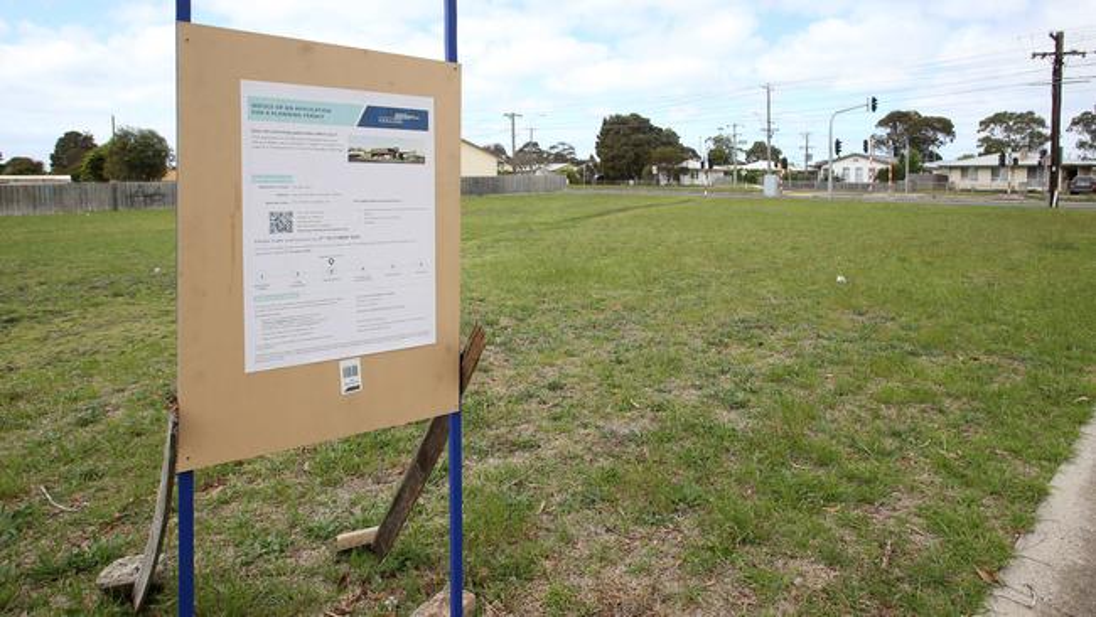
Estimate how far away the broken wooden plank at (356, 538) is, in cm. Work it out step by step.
Edge pixels: (334, 542), (377, 534)
Physical size ≈ 18.7 cm
Size in pixels = √((377 − 334)² + (542 − 534)²) = 44 px
Focal length ≈ 770 px
Depth = focal length × physical size ÷ size in pixels = 770 × 18.7 ÷ 44 = 327.2 cm
